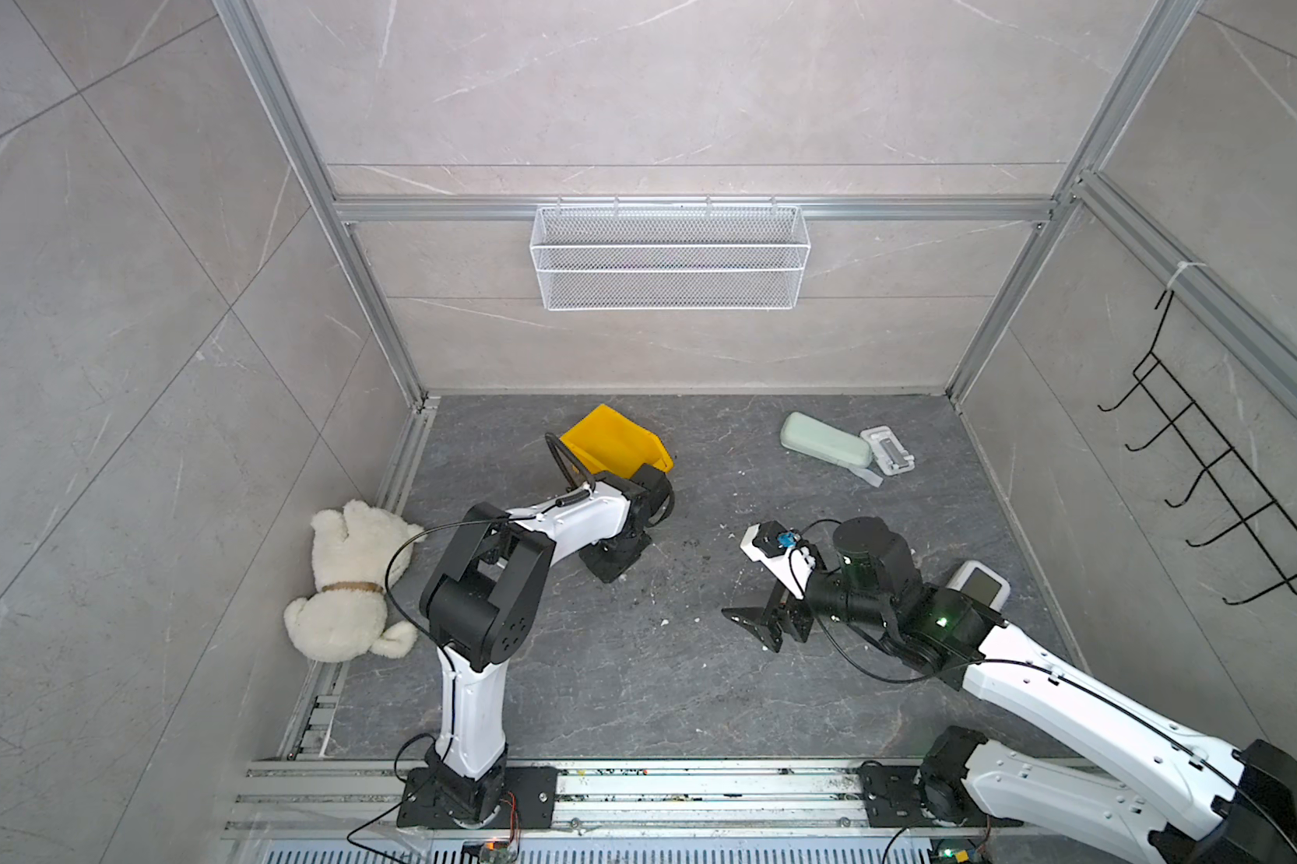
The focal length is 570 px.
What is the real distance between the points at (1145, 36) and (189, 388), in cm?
130.9
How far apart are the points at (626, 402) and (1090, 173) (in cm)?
88.0
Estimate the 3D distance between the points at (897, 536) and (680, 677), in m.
0.440
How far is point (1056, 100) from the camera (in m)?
0.831
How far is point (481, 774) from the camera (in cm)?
63.9
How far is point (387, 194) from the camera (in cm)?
92.7
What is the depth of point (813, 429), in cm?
114.1
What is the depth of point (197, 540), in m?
0.694
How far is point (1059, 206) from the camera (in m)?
0.927
